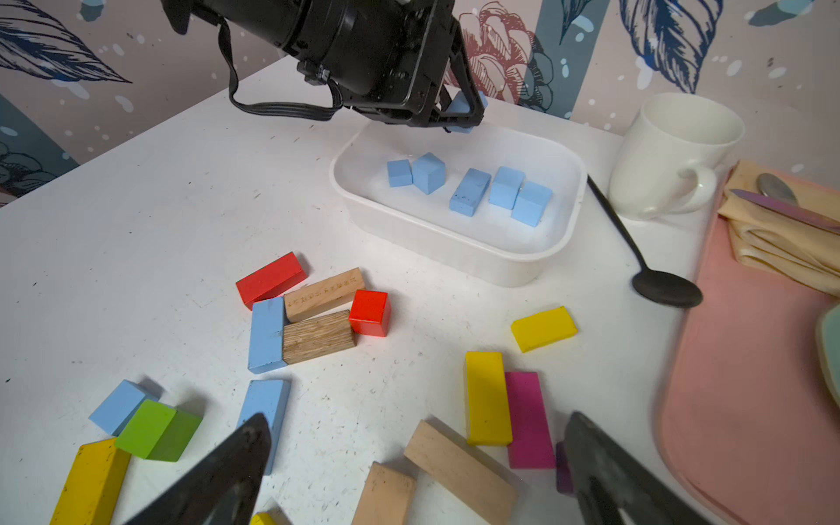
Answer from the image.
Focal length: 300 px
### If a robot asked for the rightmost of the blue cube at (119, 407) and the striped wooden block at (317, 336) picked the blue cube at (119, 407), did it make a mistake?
yes

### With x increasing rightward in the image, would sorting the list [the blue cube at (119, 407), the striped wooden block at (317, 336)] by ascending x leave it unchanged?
yes

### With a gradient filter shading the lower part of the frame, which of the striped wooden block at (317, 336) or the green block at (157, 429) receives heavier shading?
the green block

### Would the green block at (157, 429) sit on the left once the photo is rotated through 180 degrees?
no

